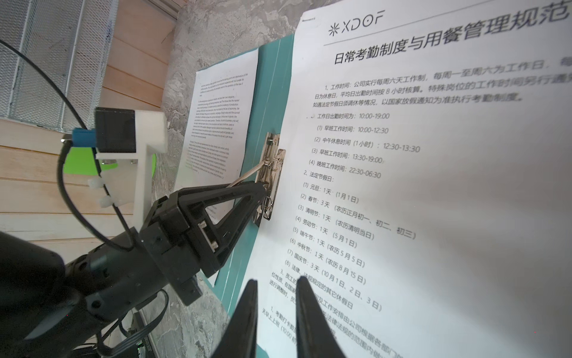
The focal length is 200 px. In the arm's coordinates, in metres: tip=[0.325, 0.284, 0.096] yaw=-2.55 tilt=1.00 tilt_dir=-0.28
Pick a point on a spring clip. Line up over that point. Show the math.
Spring clip: at (272, 173)
Where the gripper would land: (343, 266)
Error right in the image ≈ -0.069 m
Error up in the image ≈ 0.077 m
Image right, in the arm's axes = (cos(yaw), sin(yaw)) = (cos(-2.55), sin(-2.55)) = (-0.830, -0.558)
Image up, in the arm's axes = (-sin(yaw), cos(yaw)) = (0.558, -0.830)
Move = error right × image right + error up × image up = -0.069 × (-0.830, -0.558) + 0.077 × (0.558, -0.830) = (0.100, -0.025) m
Goal = tip + move = (0.325, 0.284) + (0.100, -0.025) = (0.425, 0.259) m
Distance to move = √(0.100² + (-0.025)²) = 0.103 m
Lined up before the move (within 0.02 m)? 0.103 ≥ 0.02, so no
